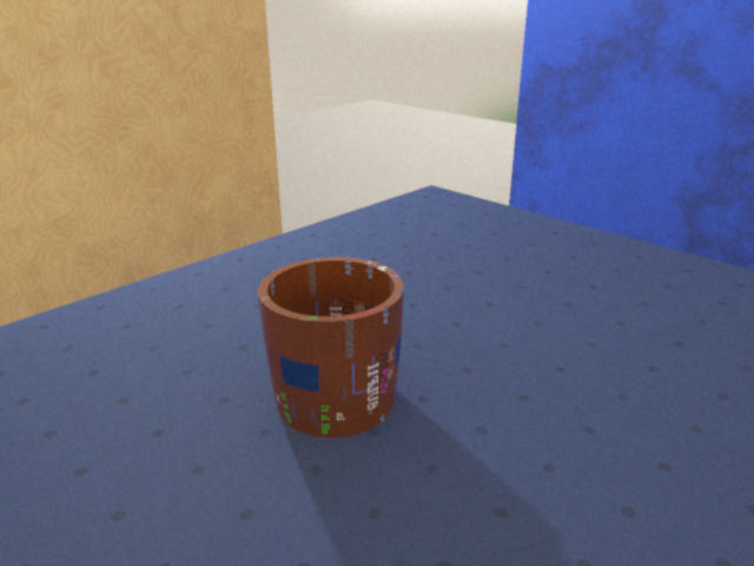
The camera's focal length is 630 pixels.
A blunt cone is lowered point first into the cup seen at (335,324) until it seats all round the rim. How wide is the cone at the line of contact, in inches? 2.4 inches
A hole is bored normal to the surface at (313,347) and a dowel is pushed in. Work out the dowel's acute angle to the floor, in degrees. 2°
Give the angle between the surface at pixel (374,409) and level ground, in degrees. 84°
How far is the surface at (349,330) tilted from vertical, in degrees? 1°
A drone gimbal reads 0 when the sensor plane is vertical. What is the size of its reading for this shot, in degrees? 26°
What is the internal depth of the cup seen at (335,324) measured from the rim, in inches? 2.5 inches
